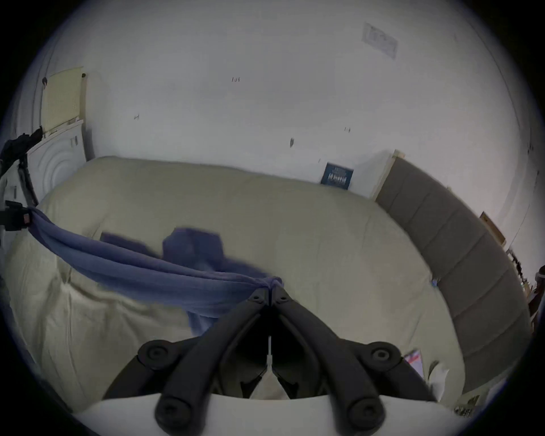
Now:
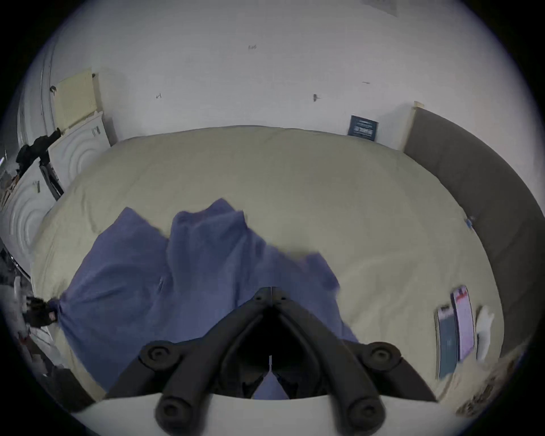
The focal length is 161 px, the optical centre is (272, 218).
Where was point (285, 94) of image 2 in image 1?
[261, 136]
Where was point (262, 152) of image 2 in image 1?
[225, 209]
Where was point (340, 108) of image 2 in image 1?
[315, 155]
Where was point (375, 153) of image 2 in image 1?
[344, 208]
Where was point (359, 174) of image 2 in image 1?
[321, 240]
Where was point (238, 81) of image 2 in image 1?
[216, 116]
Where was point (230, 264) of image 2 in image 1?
hidden
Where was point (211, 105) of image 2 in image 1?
[187, 138]
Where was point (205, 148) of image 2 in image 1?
[170, 194]
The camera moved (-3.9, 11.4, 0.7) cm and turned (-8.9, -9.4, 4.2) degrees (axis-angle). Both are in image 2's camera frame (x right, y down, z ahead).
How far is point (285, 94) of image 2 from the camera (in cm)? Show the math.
Same point in image 1: (261, 136)
Lens distortion: too large to triangulate
Depth ≈ 67.5 cm
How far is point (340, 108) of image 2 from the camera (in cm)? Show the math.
Same point in image 1: (315, 155)
Lens distortion: too large to triangulate
Depth ≈ 68.8 cm
